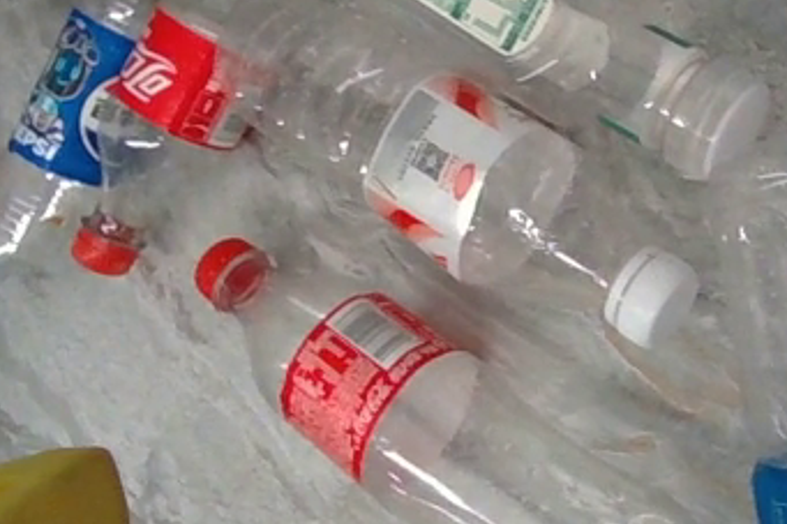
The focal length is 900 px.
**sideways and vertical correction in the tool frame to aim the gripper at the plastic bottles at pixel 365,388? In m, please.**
You'd move 0.058 meters to the left and 0.142 meters down.

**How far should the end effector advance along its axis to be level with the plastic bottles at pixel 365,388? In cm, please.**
About 18.4 centimeters.

